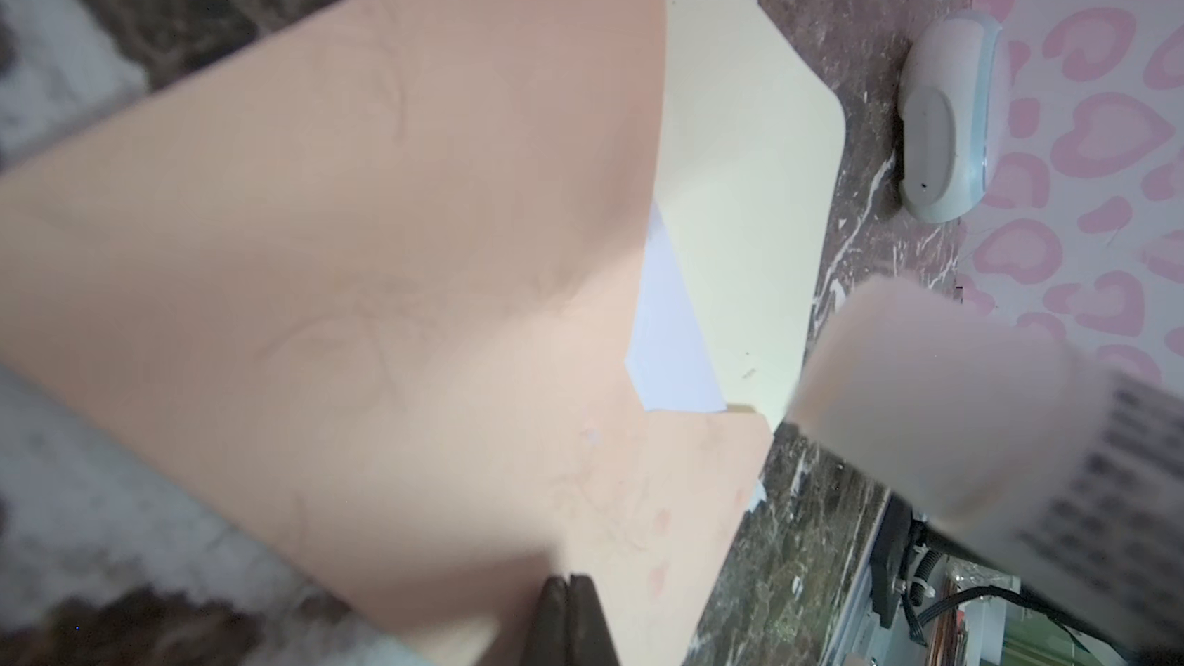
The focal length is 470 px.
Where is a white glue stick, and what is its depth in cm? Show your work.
Position in the image: (1081, 475)
Opposite edges: (1005, 569), (1094, 361)
Size in the image = √((1094 − 1005)² + (569 − 361)²) = 226 px
Real size ≈ 2.3 cm
Depth = focal length × real size ÷ size in the image = 470 × 2.3 ÷ 226 = 4.8 cm
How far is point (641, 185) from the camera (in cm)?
10.4
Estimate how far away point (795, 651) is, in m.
0.220
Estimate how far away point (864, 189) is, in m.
0.233
